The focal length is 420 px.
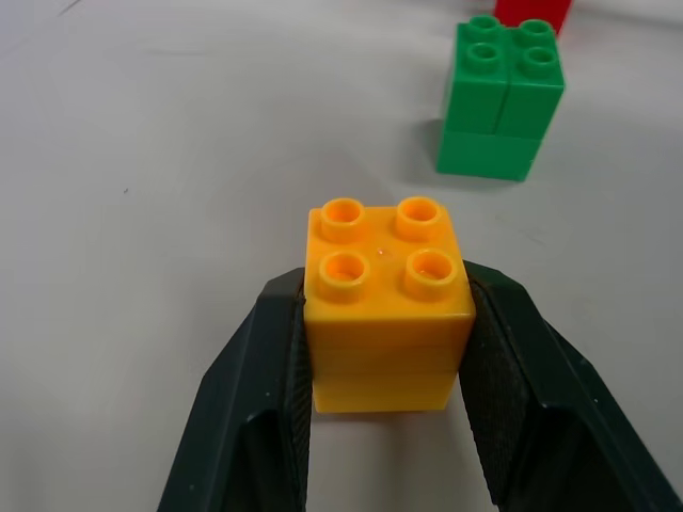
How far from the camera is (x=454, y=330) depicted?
0.07 m

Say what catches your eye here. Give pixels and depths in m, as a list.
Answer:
- orange-yellow cube [386, 321]: 0.073 m

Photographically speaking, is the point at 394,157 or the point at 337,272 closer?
the point at 337,272

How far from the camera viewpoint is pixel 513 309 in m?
0.07

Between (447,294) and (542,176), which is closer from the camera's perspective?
(447,294)

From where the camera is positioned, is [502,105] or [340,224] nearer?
[340,224]

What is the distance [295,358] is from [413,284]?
25 mm

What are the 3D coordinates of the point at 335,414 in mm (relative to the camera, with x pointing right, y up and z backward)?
(-1, -33, -88)

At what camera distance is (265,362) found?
62 millimetres

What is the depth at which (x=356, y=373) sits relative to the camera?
85 millimetres

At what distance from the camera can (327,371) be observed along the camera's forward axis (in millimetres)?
84

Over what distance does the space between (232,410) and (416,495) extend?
47 millimetres

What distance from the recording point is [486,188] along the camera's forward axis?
14.1 centimetres

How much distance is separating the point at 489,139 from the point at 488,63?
0.075 feet

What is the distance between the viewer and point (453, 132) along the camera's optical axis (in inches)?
5.17

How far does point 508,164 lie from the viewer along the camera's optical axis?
137mm

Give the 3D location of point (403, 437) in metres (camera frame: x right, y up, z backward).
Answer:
(0.013, -0.038, -0.088)

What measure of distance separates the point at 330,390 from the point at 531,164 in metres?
0.10
